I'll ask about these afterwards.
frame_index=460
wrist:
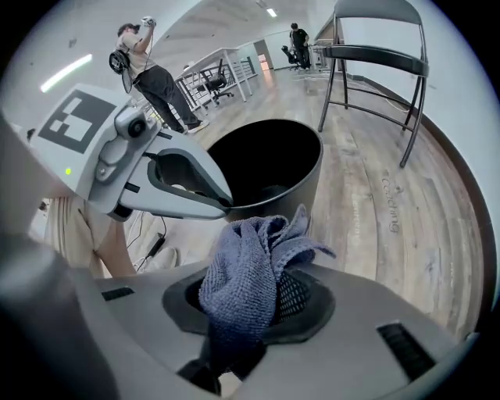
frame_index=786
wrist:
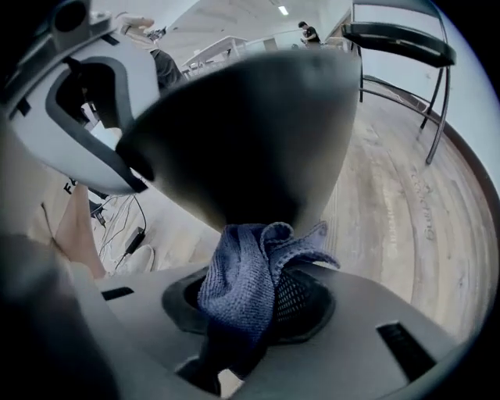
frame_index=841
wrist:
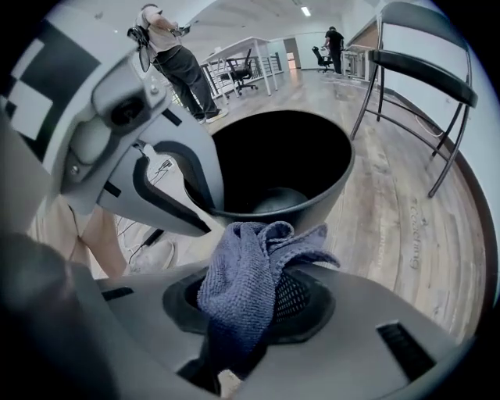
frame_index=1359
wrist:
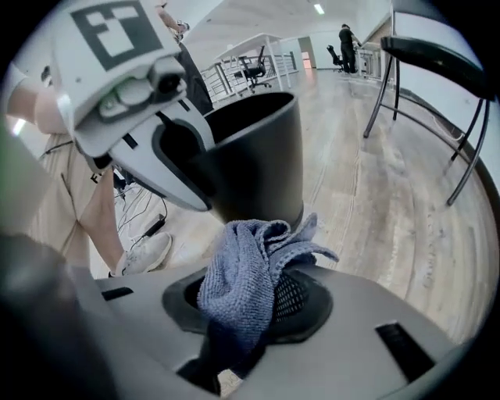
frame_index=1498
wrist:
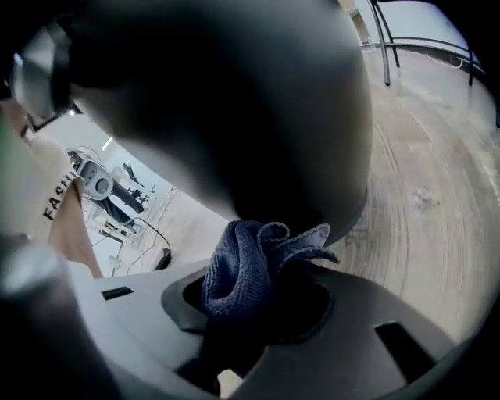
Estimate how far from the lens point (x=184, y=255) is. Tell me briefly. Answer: Estimated at 29.3 centimeters.
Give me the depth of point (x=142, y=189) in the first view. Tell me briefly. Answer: Maybe 8.2 centimeters.
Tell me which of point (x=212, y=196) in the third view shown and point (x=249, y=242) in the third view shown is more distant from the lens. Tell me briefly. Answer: I'd go with point (x=212, y=196) in the third view shown.
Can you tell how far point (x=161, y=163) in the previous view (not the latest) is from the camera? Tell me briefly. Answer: The depth is 7.9 centimeters.
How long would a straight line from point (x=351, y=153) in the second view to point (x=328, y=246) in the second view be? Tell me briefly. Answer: Looks like 30.9 centimeters.
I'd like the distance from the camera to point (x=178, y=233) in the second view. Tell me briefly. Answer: 32.8 centimeters or so.
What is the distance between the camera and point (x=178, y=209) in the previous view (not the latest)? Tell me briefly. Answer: Its depth is about 48.2 centimeters.
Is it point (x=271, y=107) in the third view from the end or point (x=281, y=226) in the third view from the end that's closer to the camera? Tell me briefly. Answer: Point (x=281, y=226) in the third view from the end, I think.
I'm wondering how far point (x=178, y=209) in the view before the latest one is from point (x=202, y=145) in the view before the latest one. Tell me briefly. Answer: Looks like 46.6 centimeters.
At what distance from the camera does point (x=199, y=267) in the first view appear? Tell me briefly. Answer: Estimated at 7.9 centimeters.
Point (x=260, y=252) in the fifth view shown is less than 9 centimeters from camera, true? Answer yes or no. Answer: yes
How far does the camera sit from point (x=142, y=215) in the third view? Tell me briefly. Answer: 7.1 centimeters.
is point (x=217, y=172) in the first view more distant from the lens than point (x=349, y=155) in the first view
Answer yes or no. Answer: no
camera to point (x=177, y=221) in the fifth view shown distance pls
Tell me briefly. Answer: Maybe 45.2 centimeters.
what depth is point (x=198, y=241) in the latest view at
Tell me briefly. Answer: Around 28.9 centimeters.
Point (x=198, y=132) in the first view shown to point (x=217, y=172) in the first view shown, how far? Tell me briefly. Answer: That's roughly 149.9 centimeters.
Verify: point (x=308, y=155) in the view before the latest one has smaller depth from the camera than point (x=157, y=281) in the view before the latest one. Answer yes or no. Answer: no
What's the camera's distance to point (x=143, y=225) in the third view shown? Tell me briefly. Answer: 52.5 centimeters from the camera.
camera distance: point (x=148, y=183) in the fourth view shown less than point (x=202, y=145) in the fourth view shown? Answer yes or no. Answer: yes
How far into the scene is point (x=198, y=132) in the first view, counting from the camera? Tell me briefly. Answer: It's about 127.5 centimeters away.
